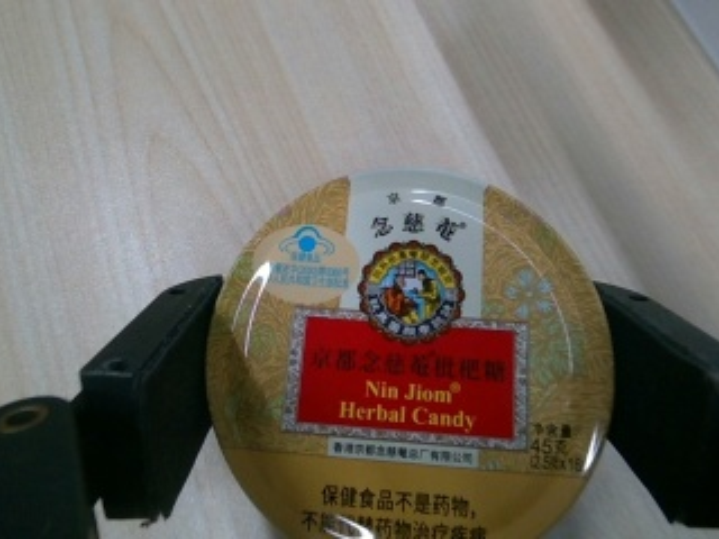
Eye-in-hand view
Does the gap between the lens and the round herbal candy tin at <412, 349> exceed 10 cm? (Y/N) N.
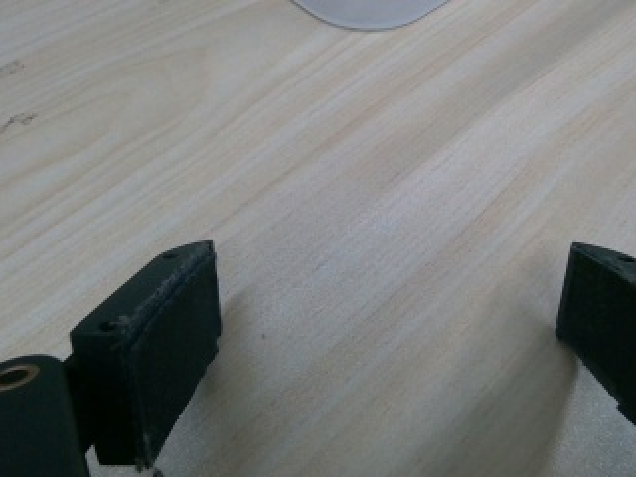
Does the gap between the lens and the spot at <537, 454> exceed 20 cm? (Y/N) N.
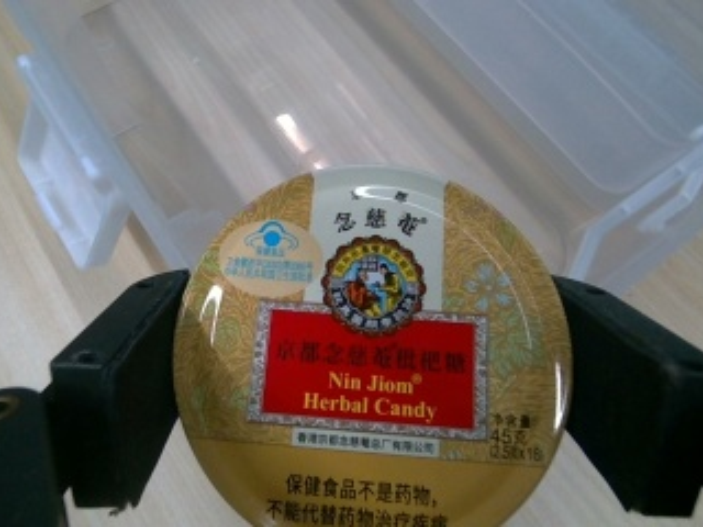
Does the gap between the lens and the round candy tin at <372, 350> exceed 20 cm? (Y/N) N.
